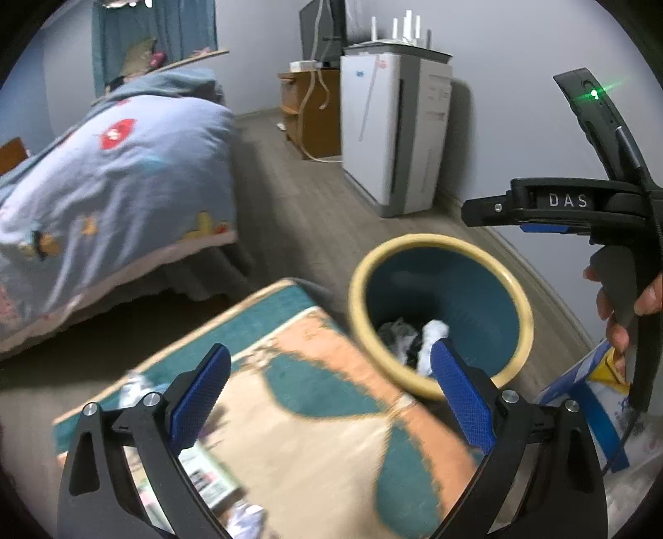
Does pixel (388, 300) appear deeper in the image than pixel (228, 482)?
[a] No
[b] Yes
b

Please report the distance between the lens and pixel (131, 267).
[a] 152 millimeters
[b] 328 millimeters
b

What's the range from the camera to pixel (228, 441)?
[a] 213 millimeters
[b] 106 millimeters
a

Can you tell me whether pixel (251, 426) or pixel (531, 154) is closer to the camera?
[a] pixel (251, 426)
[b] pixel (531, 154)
a

